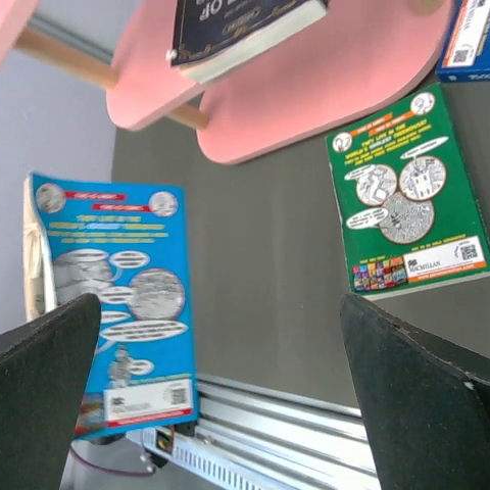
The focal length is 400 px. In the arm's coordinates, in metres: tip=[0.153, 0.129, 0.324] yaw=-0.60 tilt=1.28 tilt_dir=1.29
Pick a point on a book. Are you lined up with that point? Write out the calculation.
Book: at (411, 224)
Spot straight below the gripper: (475, 336)
Error right in the picture ≈ -0.033 m
Error up in the picture ≈ 0.111 m
Picture right, in the arm's axes = (cos(yaw), sin(yaw)) = (cos(-0.60), sin(-0.60)) = (0.825, -0.565)
Picture up, in the arm's axes = (-sin(yaw), cos(yaw)) = (0.565, 0.825)
Move = error right × picture right + error up × picture up = -0.033 × (0.825, -0.565) + 0.111 × (0.565, 0.825) = (0.035, 0.110) m
Target = tip + move = (0.153, 0.129) + (0.035, 0.110) = (0.188, 0.239) m
Length of the move = √(0.035² + 0.110²) = 0.115 m
Lined up (within 0.02 m)? 0.115 ≥ 0.02, so no
